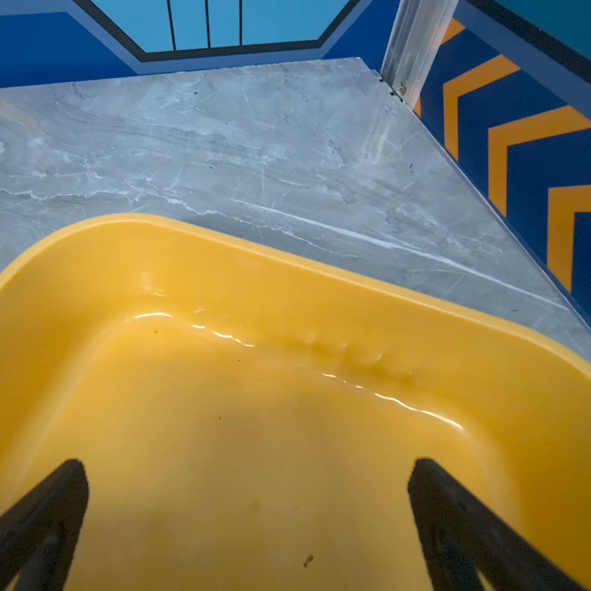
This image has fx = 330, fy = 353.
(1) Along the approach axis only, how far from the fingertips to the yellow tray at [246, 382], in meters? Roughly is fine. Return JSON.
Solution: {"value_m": 0.07}
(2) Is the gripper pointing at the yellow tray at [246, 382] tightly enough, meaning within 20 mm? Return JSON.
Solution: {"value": false}
